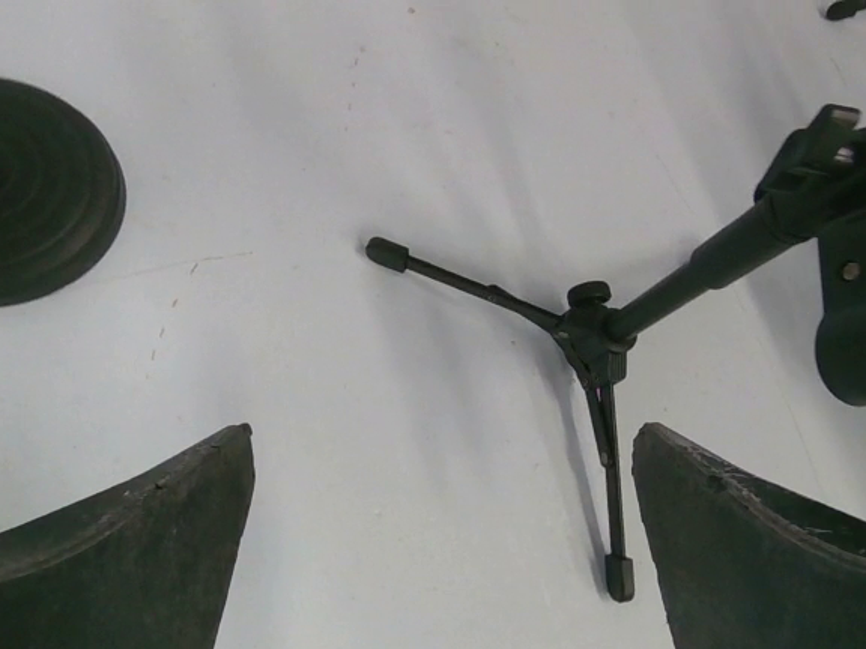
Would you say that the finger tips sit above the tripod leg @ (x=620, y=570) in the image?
Yes.
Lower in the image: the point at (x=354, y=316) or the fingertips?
The fingertips.
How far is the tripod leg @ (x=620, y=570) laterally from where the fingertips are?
0.083 m to the right.
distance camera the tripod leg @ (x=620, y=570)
0.307 m.
